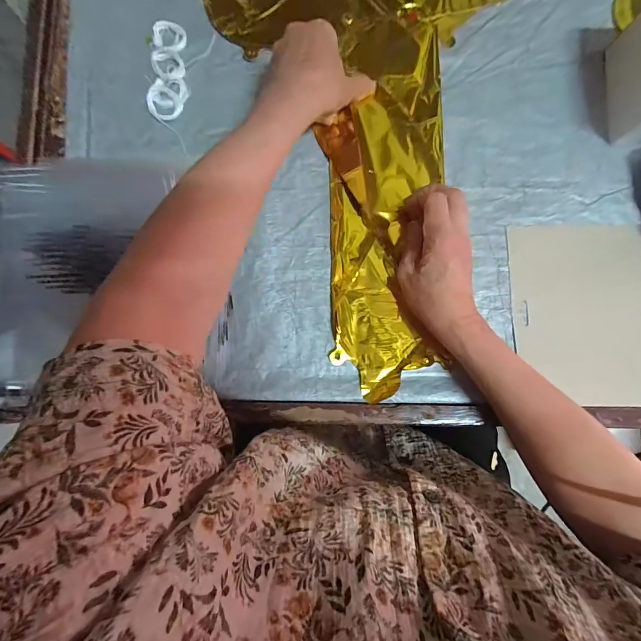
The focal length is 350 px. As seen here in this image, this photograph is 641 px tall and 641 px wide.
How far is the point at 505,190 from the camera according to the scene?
39.3 cm

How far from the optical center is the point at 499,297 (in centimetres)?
38.1

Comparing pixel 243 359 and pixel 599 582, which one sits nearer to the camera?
pixel 599 582

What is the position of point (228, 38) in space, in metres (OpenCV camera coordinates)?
(-0.109, -0.334, 0.417)

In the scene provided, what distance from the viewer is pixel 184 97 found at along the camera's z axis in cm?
40.8

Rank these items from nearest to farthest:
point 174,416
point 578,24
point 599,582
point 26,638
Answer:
point 26,638, point 174,416, point 599,582, point 578,24

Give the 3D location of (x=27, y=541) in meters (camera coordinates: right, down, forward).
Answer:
(-0.101, 0.076, 0.122)

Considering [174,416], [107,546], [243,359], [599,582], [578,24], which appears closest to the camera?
[107,546]

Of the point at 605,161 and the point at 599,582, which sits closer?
the point at 599,582

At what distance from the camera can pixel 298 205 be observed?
15.60 inches

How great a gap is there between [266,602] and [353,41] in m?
0.521

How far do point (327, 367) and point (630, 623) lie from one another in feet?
0.883

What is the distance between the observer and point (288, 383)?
369 millimetres

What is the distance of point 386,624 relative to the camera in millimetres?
173

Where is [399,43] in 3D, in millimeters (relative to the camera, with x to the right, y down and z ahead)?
(92, -323, 411)

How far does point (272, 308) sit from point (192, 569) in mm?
266

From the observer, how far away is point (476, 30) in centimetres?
41.3

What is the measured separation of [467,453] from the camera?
0.519 metres

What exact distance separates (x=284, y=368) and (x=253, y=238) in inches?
5.73

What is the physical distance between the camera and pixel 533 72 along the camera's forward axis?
1.343ft

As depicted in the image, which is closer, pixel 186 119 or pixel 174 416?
pixel 174 416

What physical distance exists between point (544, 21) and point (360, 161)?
0.919ft

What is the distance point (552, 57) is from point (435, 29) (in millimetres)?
139
